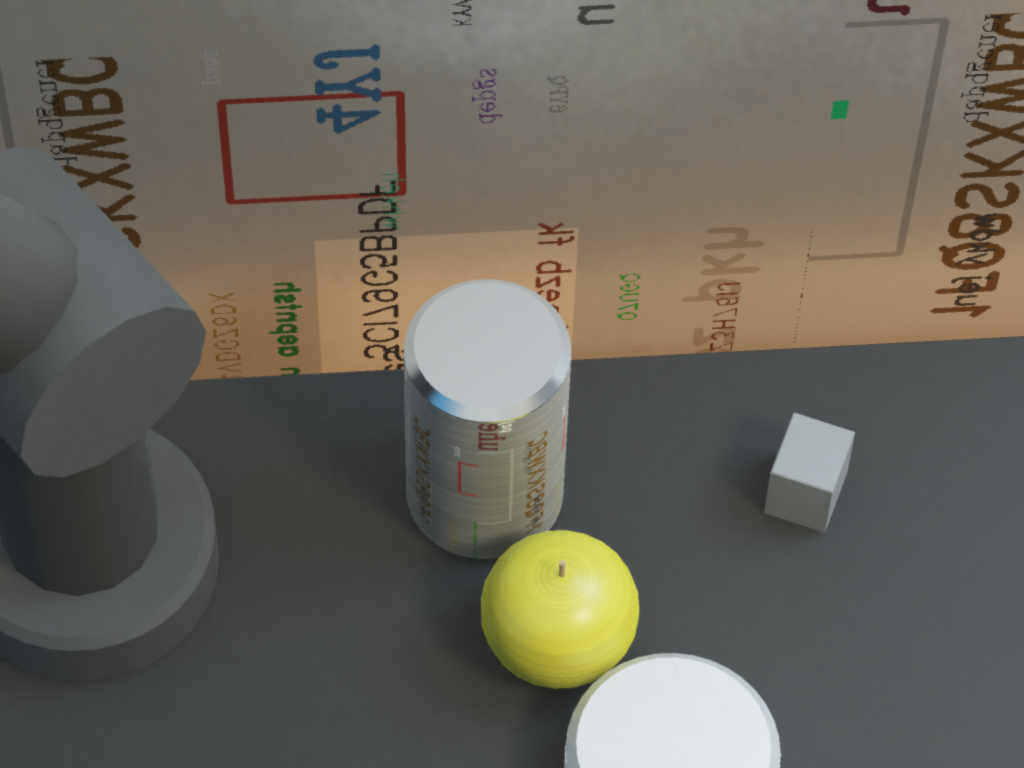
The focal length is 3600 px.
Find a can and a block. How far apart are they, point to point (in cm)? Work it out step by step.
Can: pixel (485, 416), depth ≈ 140.1 cm
Block: pixel (809, 472), depth ≈ 148.7 cm
Offset across the image ≈ 13.5 cm
Depth offset = 148.7 − 140.1 = 8.6 cm
Total distance = √(offset across the image² + depth offset²) = √(13.5² + 8.6²) = 16.0 cm
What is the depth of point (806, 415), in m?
1.54
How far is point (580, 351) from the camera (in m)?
1.63
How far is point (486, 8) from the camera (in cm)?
140.7
